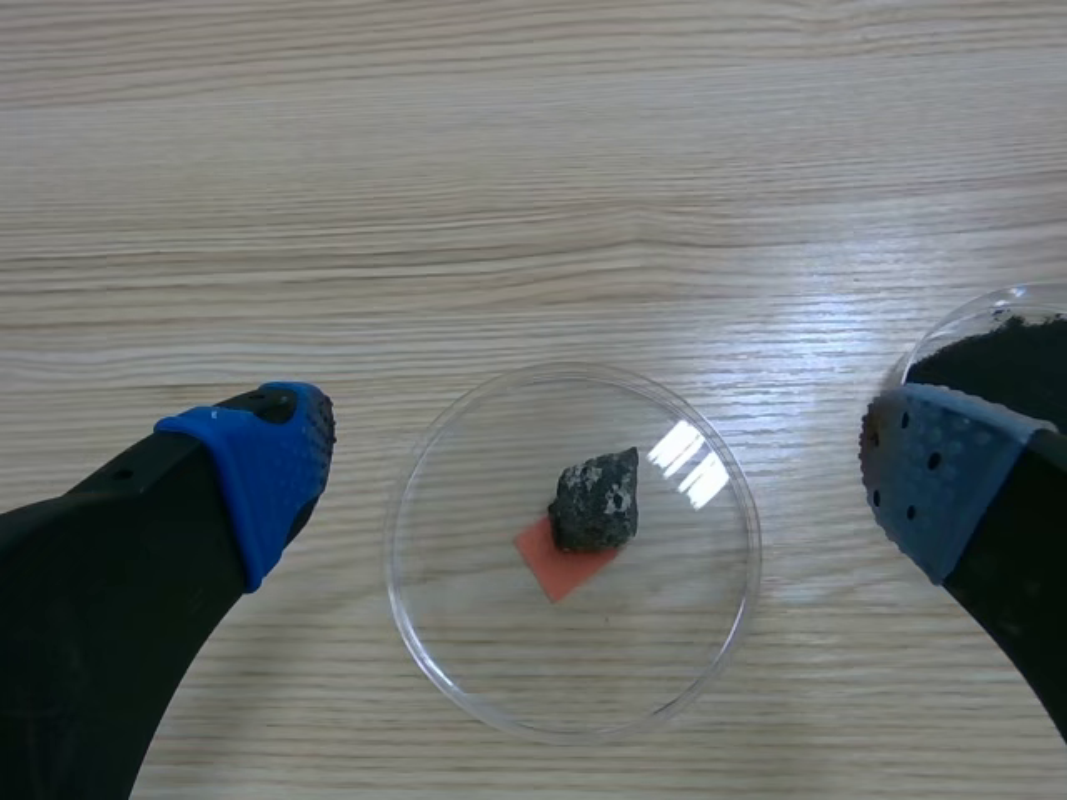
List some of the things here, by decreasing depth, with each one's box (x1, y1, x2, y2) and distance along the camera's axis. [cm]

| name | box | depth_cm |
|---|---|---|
| clear petri dish | [887, 283, 1067, 387] | 18.1 |
| black powder | [905, 317, 1067, 432] | 17.4 |
| red paper square | [515, 517, 619, 603] | 16.5 |
| clear petri dish | [387, 363, 760, 743] | 15.8 |
| black rock | [549, 447, 639, 553] | 14.7 |

